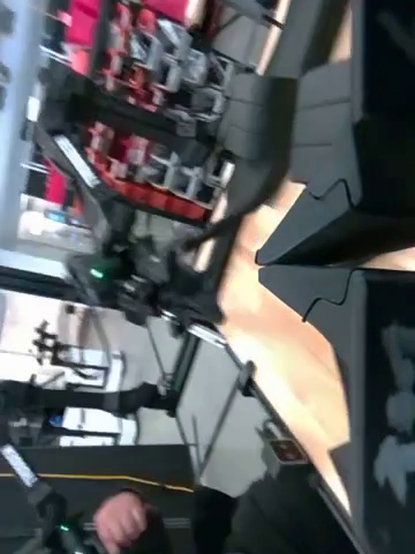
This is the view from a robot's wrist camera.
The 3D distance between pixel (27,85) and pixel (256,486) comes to 390.0 centimeters.
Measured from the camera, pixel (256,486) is 82.7 centimeters away.
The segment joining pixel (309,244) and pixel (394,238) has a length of 1.8 centimeters.
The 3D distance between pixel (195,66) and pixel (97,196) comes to 152.9 centimeters.
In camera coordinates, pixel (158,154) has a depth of 201.9 centimeters.
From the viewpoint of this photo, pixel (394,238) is 7.7 centimeters away.
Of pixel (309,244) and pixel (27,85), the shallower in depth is pixel (309,244).
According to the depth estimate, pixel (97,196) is 55.9 centimeters from the camera.
